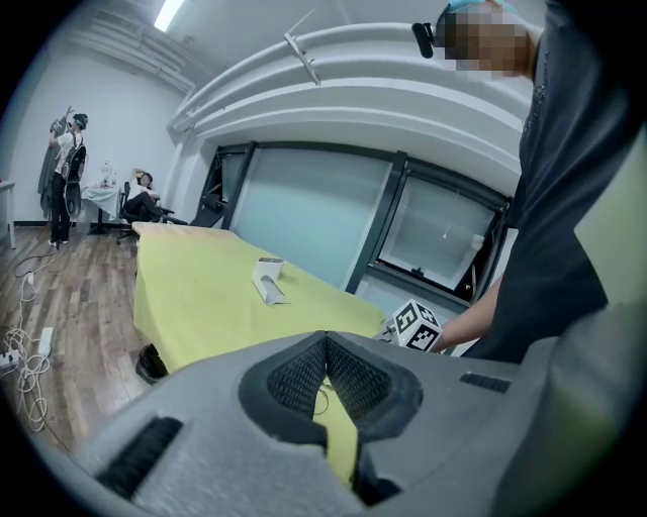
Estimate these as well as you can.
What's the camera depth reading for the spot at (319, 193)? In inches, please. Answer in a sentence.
In this image, the depth of the spot at (319, 193) is roughly 50.9 inches.

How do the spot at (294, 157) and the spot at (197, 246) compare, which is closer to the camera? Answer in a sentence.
Out of the spot at (294, 157) and the spot at (197, 246), closest to the camera is the spot at (197, 246).

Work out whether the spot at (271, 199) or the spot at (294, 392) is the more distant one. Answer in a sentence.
In this photo, of the spot at (271, 199) and the spot at (294, 392), the more distant one is the spot at (271, 199).

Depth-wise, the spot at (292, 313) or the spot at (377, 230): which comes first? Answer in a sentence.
Between the spot at (377, 230) and the spot at (292, 313), the nearer to the camera turns out to be the spot at (292, 313).

